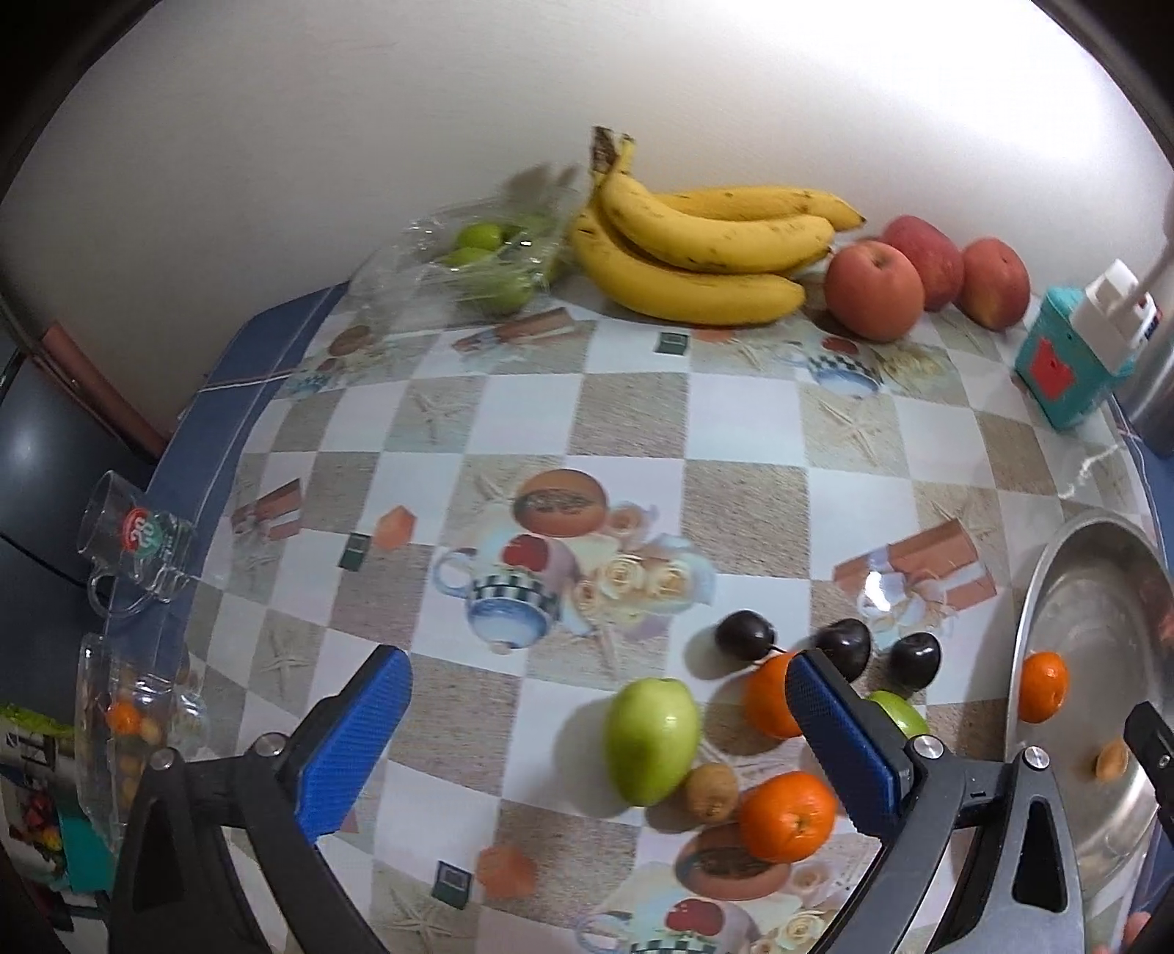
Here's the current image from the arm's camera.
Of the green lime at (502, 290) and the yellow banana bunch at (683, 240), the green lime is less tall.
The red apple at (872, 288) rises 2.1 in from the table.
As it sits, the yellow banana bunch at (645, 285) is 2.1 in tall.
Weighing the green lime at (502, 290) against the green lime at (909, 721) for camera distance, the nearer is the green lime at (909, 721).
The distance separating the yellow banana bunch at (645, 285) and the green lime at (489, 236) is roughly 6.9 in.
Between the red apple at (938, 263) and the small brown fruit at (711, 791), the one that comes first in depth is the small brown fruit.
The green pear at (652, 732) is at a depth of 5.9 in.
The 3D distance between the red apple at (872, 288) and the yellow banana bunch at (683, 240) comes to 4.9 in.
